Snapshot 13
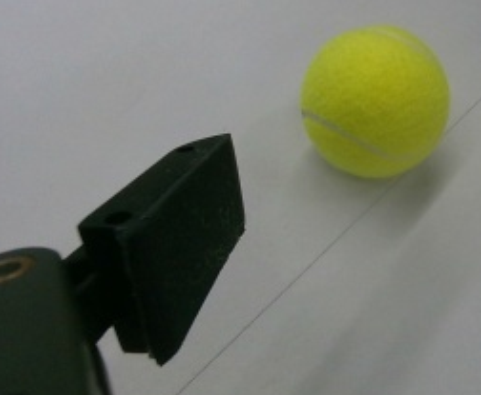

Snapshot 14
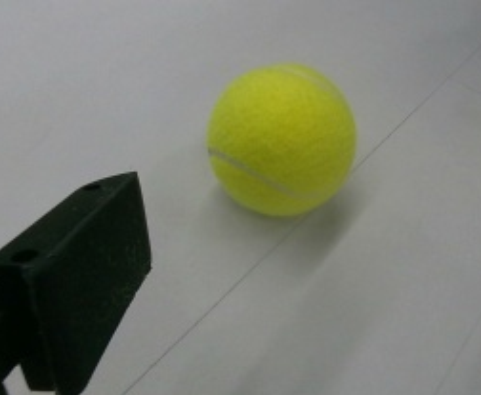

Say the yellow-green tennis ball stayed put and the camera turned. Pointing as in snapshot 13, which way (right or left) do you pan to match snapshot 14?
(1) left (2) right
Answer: (2) right
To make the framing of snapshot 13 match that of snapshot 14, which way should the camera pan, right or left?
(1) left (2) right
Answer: (2) right
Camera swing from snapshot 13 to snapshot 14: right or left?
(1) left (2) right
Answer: (2) right
